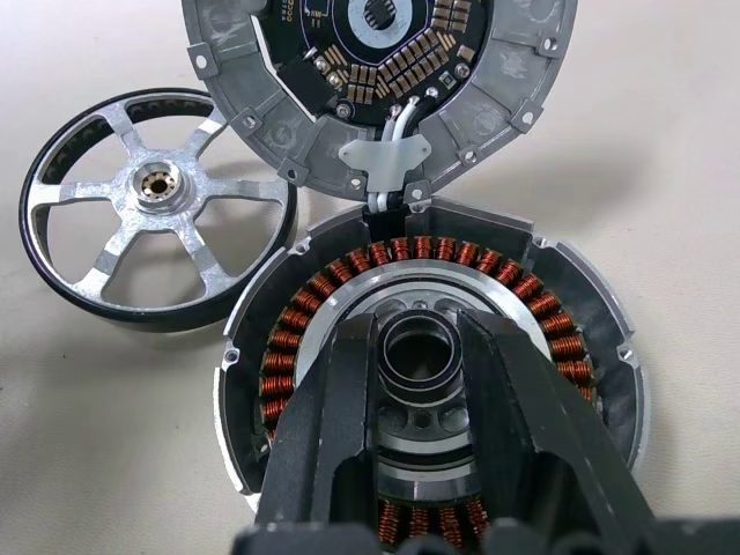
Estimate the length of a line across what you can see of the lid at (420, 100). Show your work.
Real size: about 8.4 cm
Opposite edges: (214, 100), (544, 100)
Apparent size = 544 - 214 = 330 px
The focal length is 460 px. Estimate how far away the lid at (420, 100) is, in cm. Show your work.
Depth = focal length * real size / apparent size = 460 * 8.4 / 330 = 11.7 cm
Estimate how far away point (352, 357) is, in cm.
7.9
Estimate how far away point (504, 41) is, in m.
0.110
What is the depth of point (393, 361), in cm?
10.5
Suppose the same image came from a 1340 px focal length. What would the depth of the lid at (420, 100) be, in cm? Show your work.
Depth = focal length * real size / apparent size = 1340 * 8.4 / 330 = 34.1 cm
